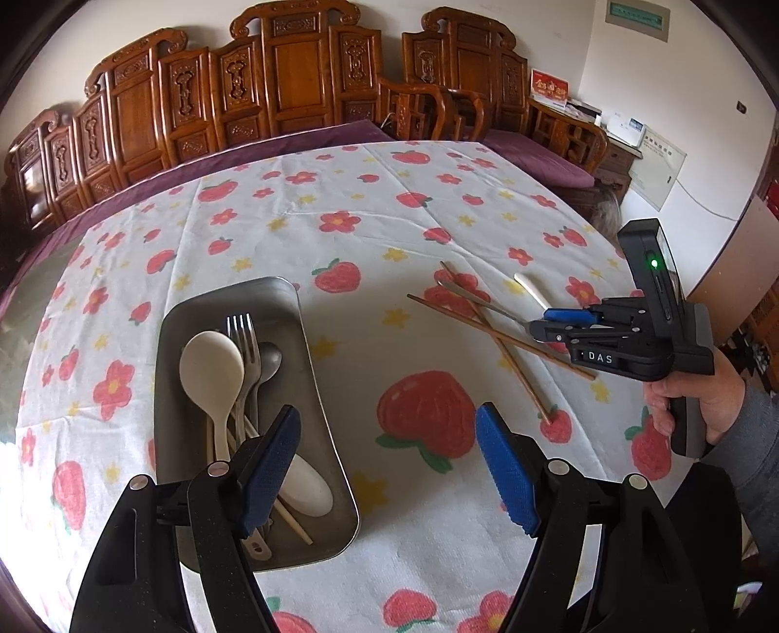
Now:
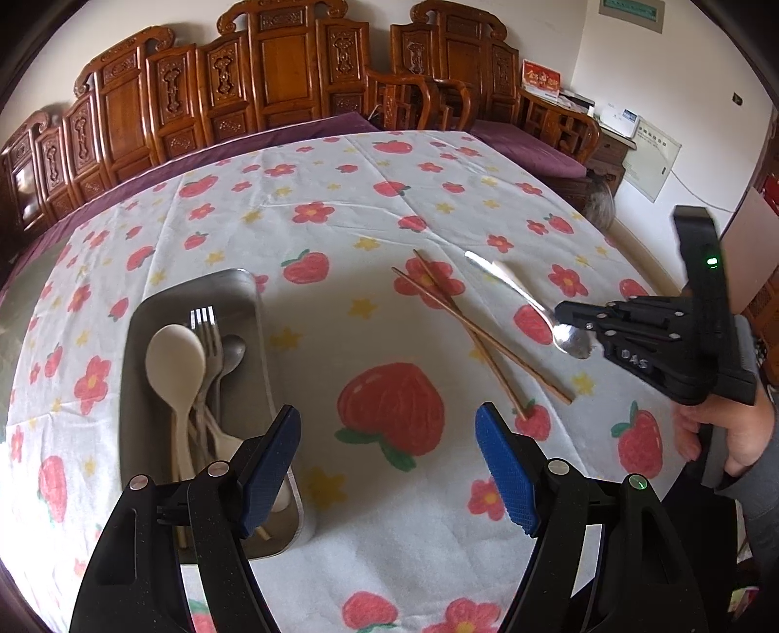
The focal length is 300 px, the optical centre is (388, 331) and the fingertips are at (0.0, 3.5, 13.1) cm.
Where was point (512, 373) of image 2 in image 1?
[537, 380]
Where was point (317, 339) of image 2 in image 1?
[353, 347]
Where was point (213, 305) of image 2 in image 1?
[249, 312]
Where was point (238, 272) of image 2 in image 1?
[277, 281]
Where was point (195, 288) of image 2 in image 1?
[231, 294]
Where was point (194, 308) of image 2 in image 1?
[230, 315]
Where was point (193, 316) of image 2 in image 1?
[229, 323]
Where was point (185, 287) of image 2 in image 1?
[219, 293]
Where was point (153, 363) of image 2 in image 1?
[188, 370]
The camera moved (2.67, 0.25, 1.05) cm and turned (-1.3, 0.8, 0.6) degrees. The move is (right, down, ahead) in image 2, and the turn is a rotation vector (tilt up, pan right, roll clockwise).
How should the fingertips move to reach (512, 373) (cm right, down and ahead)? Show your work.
In image 1: (537, 380)
Lens distortion: too large to triangulate
Depth by eye: about 24.1 cm
Right of the camera: about 10.7 cm
Down from the camera: about 3.6 cm
From the fingertips = (right, down, depth) - fingertips = (10.7, 3.6, 24.1) - (0.0, 3.5, 13.1) = (10.7, 0.1, 11.0) cm
Between the fingers? no
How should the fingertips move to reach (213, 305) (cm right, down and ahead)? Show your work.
In image 1: (249, 312)
Lens distortion: too large to triangulate
Depth by eye: about 23.5 cm
Right of the camera: about -15.8 cm
Down from the camera: about -2.3 cm
From the fingertips = (right, down, depth) - fingertips = (-15.8, -2.3, 23.5) - (0.0, 3.5, 13.1) = (-15.8, -5.8, 10.4) cm
Between the fingers? no
